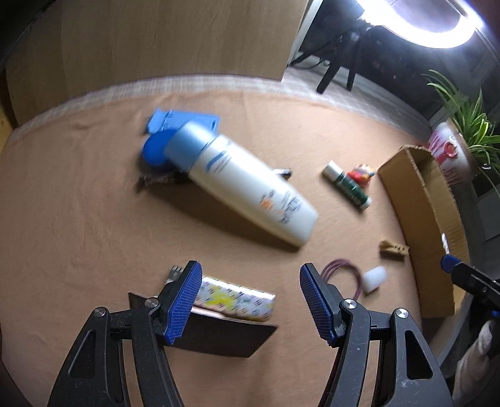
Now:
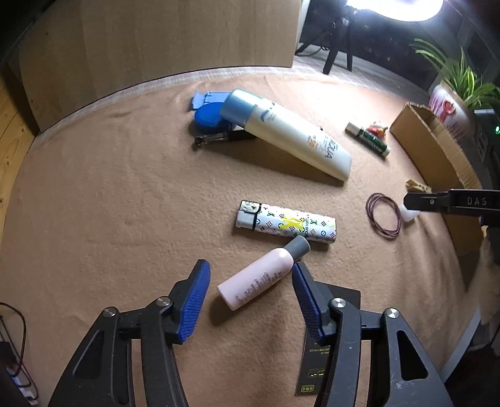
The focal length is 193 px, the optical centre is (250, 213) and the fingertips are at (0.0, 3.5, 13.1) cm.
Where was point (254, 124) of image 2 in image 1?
[198, 173]
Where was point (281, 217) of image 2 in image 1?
[210, 293]
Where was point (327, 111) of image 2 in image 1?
[307, 144]
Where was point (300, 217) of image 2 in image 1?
[232, 294]
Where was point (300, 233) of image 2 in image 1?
[228, 311]
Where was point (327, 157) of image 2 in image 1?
[282, 223]
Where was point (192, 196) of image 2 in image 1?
[128, 249]
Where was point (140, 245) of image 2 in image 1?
[82, 290]
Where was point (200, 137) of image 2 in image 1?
[144, 176]
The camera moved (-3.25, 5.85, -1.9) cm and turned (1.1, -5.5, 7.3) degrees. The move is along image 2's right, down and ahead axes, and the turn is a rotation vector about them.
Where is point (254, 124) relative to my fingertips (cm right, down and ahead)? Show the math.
In image 1: (198, 173)
Lens distortion: too large to triangulate
Estimated depth ≈ 16.2 cm
Right of the camera ≈ 0.3 cm
Down from the camera ≈ -8.0 cm
From the fingertips = (right, down, depth) - fingertips = (0.3, -8.0, 16.2) - (0.0, 3.5, 13.1) = (0.3, -11.5, 3.1) cm
Would closing now pinch that exact spot? no
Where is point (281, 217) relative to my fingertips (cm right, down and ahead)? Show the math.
In image 1: (210, 293)
Lens distortion: small
With the camera's turn undone = (210, 293) rotated by (-1.1, 5.5, -7.3) degrees = (239, 300)
Parallax in y = 300 - 217 = 83 px
Pixels from centre = 300 - 213 = 87 px
Depth = (focal length · move down - pixels from centre · move ahead) / parallax = (193 · 5.85 - 87 · (-1.9)) / 83 = (1129.05 - (-165.3)) / 83 = 1294.35 / 83 = 15.6 cm
Right of the camera = (x - centre x) · depth / focal length = (281 - 250) · 15.6 / 193 = 2.5 cm
Down from the camera = (y - centre y) · depth / focal length = (217 - 213) · 15.6 / 193 = 0.3 cm
From the fingertips = (right, down, depth) - fingertips = (2.5, 0.3, 15.6) - (0.0, 3.5, 13.1) = (2.5, -3.2, 2.5) cm
Would closing now pinch that exact spot? no
